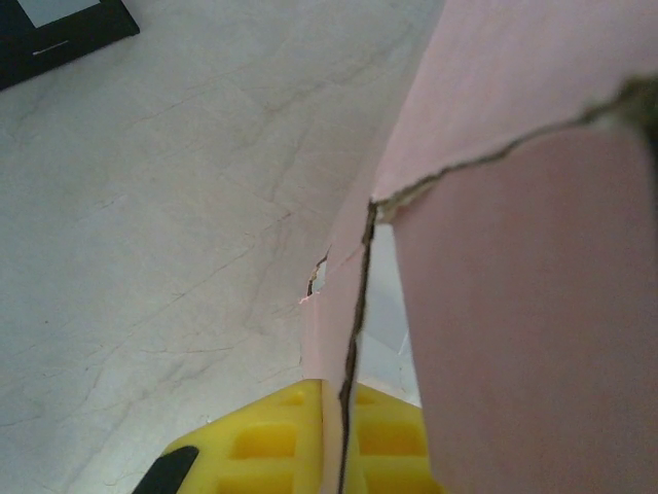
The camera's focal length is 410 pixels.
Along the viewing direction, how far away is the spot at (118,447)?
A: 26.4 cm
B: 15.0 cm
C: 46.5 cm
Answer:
A
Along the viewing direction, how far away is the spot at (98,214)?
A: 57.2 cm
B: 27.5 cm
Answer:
B
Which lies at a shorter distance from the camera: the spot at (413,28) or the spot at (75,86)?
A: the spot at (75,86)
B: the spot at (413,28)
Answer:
A
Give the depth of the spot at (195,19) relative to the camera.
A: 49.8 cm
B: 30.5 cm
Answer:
B
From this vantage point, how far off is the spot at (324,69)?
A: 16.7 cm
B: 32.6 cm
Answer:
B
